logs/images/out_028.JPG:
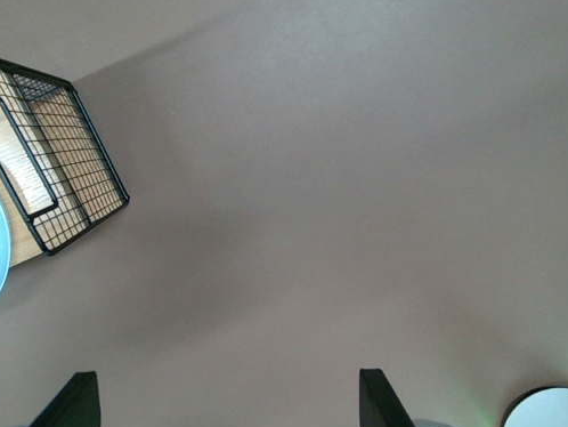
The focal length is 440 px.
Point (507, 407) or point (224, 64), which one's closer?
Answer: Point (224, 64)
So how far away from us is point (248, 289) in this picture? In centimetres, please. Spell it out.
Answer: Fifty-seven centimetres
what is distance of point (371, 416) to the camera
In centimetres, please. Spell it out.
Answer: Thirteen centimetres
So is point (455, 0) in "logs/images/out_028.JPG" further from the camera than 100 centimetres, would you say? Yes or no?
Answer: No
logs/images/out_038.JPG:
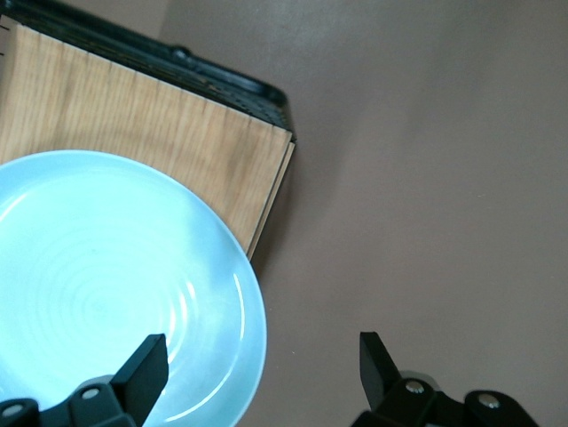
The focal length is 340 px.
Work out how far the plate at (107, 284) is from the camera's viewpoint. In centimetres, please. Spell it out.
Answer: Nineteen centimetres
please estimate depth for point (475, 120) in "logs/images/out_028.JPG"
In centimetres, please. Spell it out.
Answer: Fifty-six centimetres
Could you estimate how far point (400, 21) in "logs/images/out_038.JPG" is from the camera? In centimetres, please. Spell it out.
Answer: Thirty-one centimetres
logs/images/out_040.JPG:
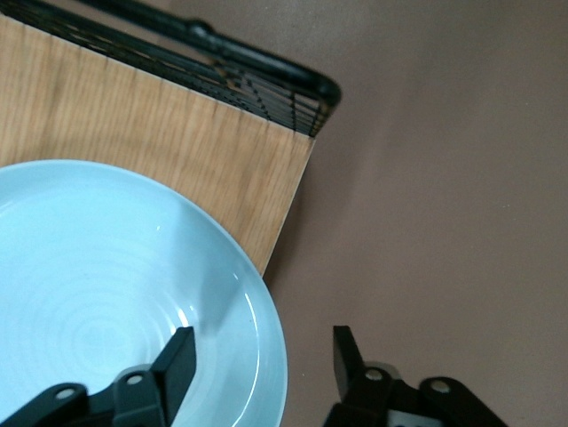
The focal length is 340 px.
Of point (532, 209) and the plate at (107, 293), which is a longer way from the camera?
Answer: Point (532, 209)
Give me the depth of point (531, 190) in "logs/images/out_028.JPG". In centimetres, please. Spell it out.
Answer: Fifty-nine centimetres
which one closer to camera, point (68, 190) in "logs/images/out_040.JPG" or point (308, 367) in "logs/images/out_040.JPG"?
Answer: Point (68, 190) in "logs/images/out_040.JPG"
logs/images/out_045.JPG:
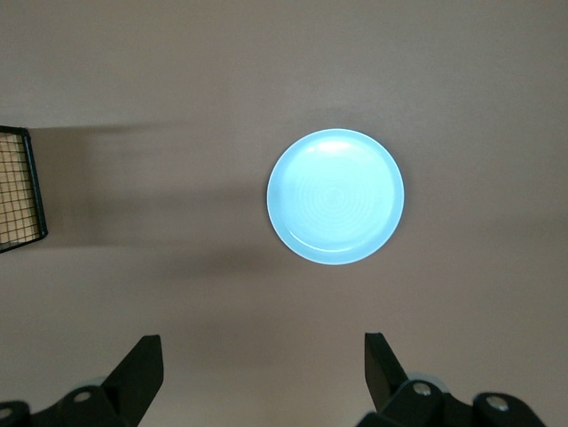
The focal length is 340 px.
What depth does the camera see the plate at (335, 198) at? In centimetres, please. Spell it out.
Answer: Forty-eight centimetres
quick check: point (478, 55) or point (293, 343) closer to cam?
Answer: Point (478, 55)
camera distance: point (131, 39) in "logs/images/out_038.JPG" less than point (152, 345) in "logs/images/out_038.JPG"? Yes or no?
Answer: Yes
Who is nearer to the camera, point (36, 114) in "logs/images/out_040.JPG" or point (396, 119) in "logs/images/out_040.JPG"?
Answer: Point (36, 114) in "logs/images/out_040.JPG"
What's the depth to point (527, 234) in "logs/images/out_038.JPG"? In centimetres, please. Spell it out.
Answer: Thirty-four centimetres
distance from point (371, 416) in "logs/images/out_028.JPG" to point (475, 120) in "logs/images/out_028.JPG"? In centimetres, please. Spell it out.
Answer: Fifty-one centimetres
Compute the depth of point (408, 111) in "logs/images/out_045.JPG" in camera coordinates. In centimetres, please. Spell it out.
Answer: Forty-six centimetres
